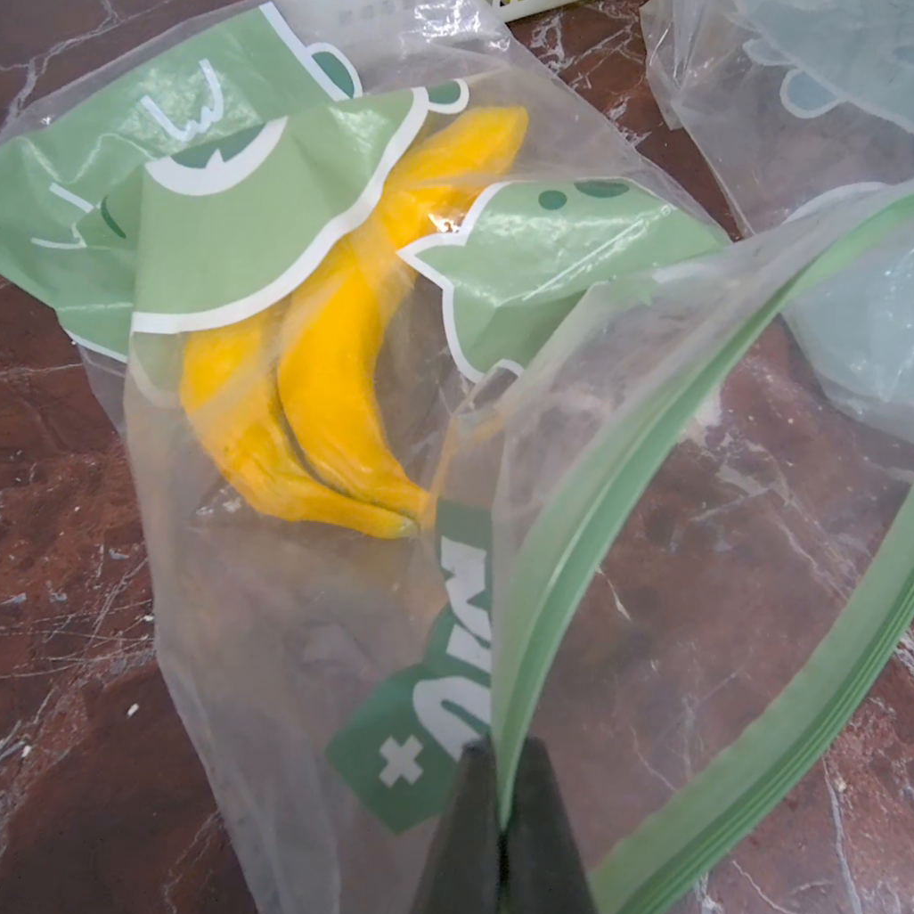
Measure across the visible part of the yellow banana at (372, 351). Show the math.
Physical span ≈ 11.7 cm
Edges: (338, 489), (427, 138)
Span in pixels = sqrt((427 - 338)^2 + (489 - 138)^2) = 362 px
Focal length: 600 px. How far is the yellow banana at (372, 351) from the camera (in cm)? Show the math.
Depth = focal length * physical span / span in pixels = 600 * 11.7 / 362 = 19.4 cm
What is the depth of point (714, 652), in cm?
19.0
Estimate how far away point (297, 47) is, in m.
0.228
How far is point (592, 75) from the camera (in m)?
0.314
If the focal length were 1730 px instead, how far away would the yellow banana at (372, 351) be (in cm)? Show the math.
Depth = focal length * physical span / span in pixels = 1730 * 11.7 / 362 = 55.9 cm
